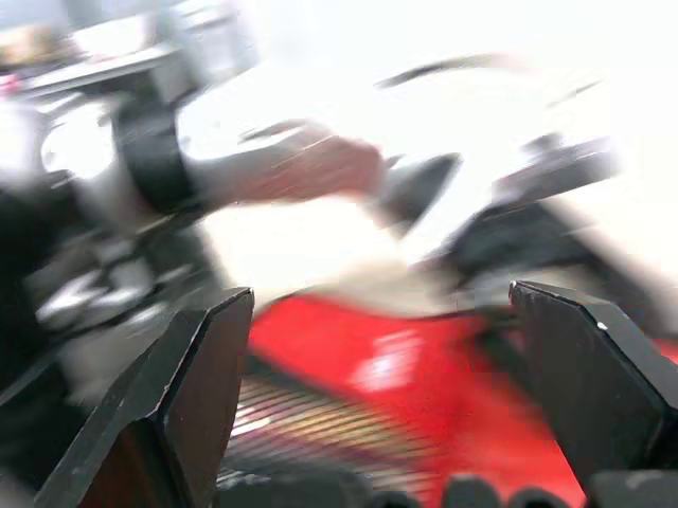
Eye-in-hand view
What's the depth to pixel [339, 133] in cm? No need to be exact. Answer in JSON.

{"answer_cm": 20}

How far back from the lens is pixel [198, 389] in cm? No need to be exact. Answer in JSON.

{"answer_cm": 7}

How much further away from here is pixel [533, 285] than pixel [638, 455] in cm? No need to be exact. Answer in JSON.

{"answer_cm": 3}

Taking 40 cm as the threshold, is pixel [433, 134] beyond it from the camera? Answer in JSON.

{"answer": false}

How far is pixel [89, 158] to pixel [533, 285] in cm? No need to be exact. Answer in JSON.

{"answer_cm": 20}

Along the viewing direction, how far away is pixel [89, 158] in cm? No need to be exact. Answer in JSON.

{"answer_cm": 20}

